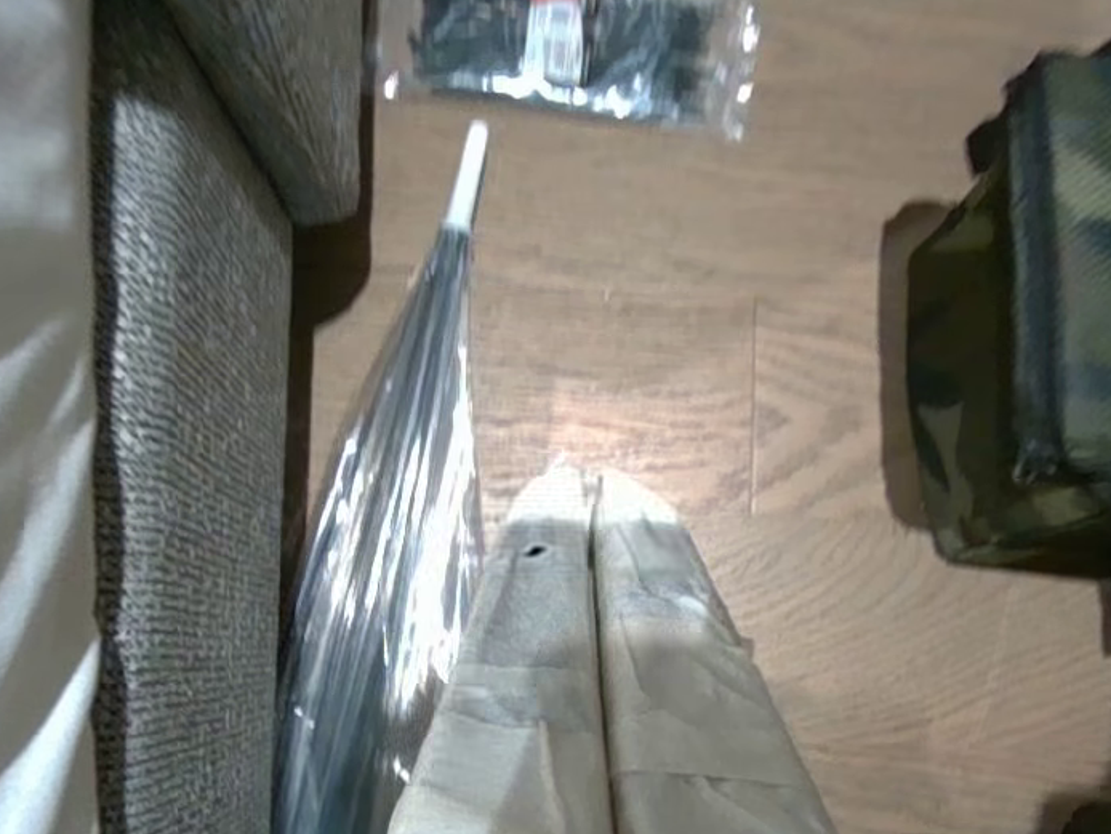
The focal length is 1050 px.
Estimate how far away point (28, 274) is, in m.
0.248
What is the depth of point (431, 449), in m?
0.611
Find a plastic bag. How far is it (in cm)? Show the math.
Location: (602, 40)
Endpoints: (380, 52), (754, 52)
Apparent size = 754 - 380 = 374 px
True size: about 22.8 cm
Depth = focal length * true size / apparent size = 1050 * 22.8 / 374 = 64.0 cm
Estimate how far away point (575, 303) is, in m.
0.635
